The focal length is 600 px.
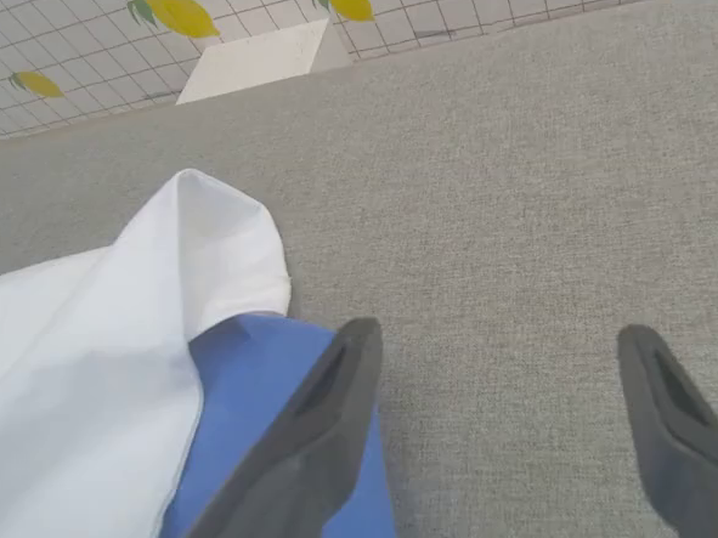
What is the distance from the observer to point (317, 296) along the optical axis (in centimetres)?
26.0

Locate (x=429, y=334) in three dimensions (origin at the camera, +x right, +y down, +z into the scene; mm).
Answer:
(27, 25, 224)

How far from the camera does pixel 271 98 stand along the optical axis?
1.256 feet

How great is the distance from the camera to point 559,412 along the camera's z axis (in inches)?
7.24

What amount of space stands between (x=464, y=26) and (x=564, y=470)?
2.468 ft

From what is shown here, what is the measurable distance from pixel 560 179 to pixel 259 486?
0.200 m

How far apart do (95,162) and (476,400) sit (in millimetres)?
316

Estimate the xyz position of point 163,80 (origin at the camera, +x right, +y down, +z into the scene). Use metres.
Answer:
(-0.301, -0.297, 1.032)

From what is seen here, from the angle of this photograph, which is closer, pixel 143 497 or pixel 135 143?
pixel 143 497

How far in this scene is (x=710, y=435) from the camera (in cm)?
7.5

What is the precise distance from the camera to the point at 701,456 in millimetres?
72

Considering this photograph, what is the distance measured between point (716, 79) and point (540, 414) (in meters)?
0.170

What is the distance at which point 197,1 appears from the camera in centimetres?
89.2

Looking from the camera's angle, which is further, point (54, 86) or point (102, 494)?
point (54, 86)

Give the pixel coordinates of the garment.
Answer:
(4,432)

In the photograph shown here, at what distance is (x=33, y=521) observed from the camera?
0.216 meters

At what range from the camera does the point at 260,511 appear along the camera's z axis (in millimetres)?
73
